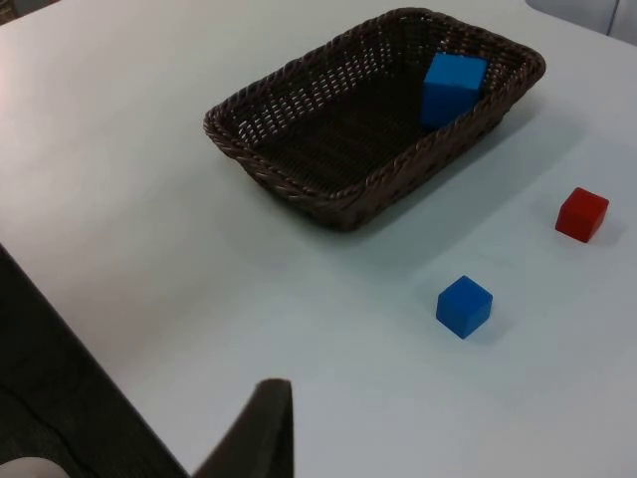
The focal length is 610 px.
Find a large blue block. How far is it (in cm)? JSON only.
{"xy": [454, 89], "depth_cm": 58.0}
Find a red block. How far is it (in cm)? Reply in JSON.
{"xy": [581, 213], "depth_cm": 51.5}
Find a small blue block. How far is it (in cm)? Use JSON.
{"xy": [464, 306], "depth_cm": 45.8}
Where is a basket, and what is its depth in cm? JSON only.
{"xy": [300, 188], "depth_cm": 49.0}
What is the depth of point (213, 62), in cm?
76.8
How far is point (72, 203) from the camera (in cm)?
60.5
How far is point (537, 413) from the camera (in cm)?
42.6
